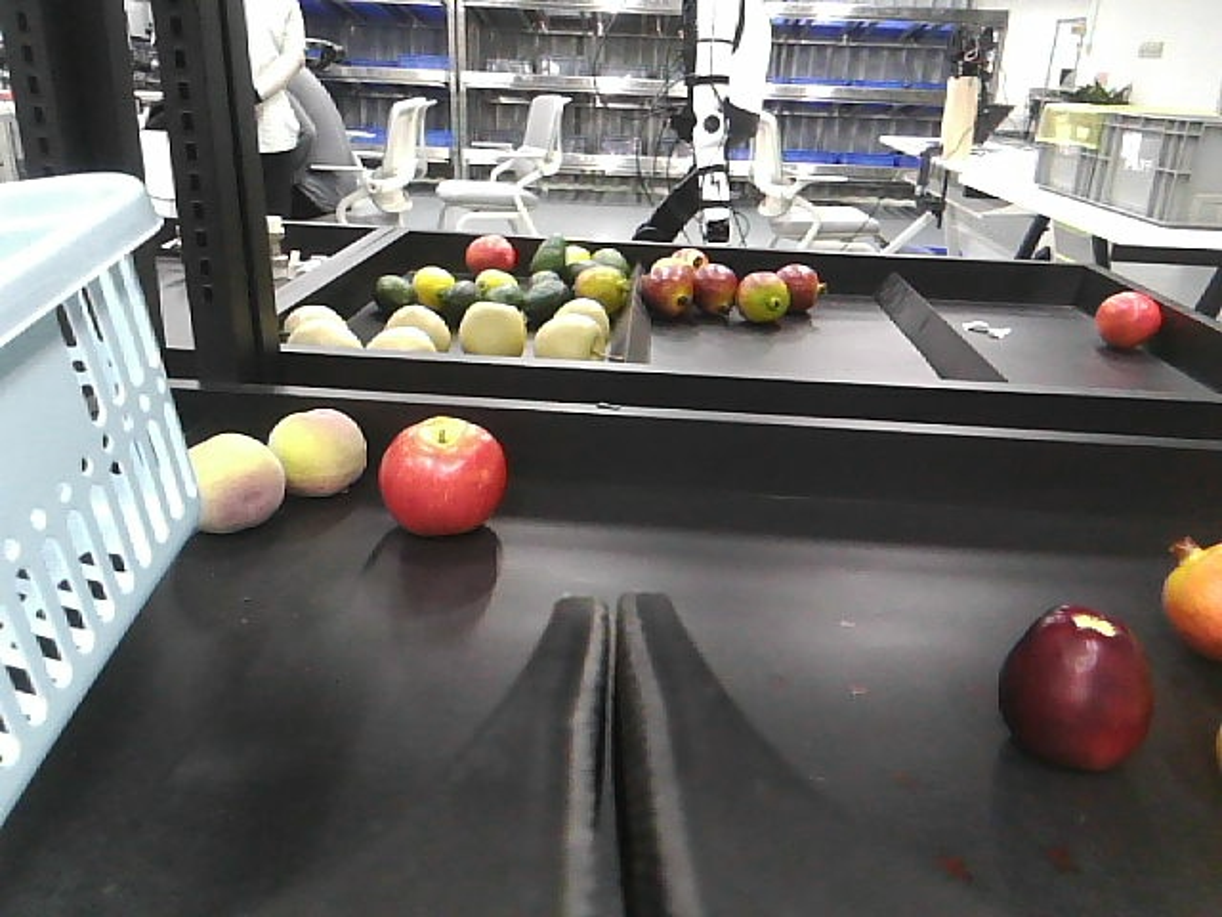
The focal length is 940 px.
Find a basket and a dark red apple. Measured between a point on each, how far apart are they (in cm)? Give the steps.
Basket: at (100, 501), depth ≈ 37.1 cm
Dark red apple: at (804, 285), depth ≈ 143.0 cm
Difference in the image plane ≈ 55.8 cm
Depth difference = 143.0 - 37.1 = 105.9 cm
Distance = √(difference in the image plane² + depth difference²) = √(55.8² + 105.9²) = 119.7 cm
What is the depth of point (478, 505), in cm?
73.3
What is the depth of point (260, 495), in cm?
72.8
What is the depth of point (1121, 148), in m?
2.151
